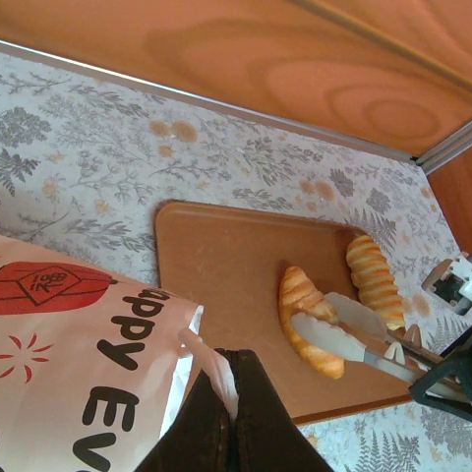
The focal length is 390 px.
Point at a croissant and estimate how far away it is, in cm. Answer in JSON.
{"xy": [373, 277], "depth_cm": 55.2}
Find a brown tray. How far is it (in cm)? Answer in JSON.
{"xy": [224, 258], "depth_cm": 48.2}
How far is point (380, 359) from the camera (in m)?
0.369
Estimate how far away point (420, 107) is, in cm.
76.9
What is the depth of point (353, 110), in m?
0.748
